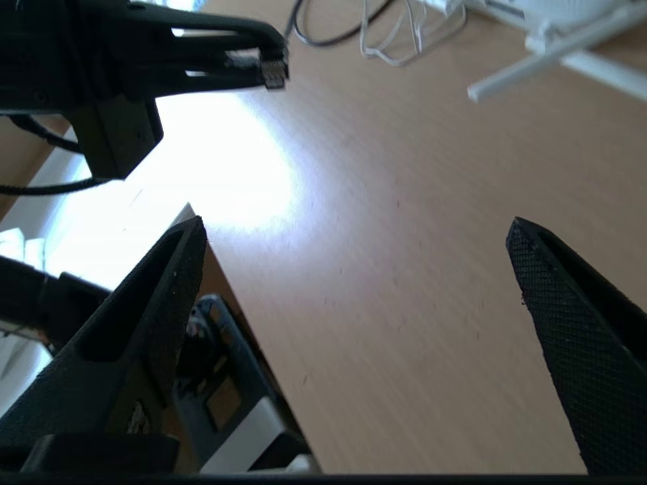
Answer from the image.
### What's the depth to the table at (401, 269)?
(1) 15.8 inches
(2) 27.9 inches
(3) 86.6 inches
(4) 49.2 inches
1

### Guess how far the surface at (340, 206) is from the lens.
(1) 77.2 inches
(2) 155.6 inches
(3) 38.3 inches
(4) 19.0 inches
4

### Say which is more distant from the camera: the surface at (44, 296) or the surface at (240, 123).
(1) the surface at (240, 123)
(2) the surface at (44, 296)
1

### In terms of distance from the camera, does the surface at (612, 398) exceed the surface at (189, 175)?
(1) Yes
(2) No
2

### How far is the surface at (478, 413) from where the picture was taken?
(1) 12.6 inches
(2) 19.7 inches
1

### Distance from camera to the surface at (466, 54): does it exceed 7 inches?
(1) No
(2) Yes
2

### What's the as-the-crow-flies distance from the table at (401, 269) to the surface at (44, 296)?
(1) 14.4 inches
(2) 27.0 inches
1

